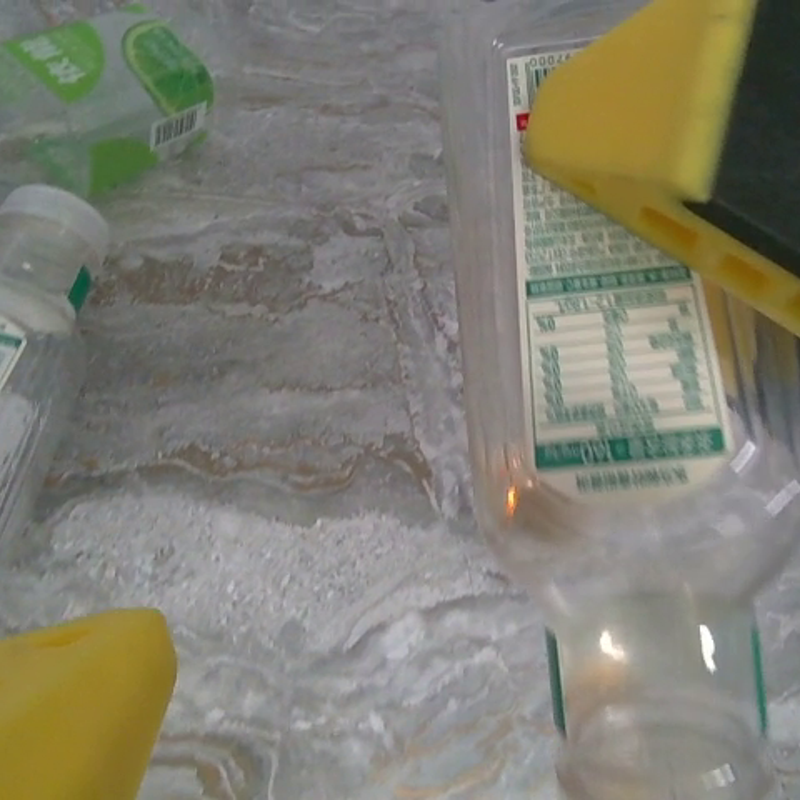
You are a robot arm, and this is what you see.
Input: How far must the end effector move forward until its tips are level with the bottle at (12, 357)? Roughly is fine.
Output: Roughly 13 cm.
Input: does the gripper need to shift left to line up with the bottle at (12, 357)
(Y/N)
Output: Y
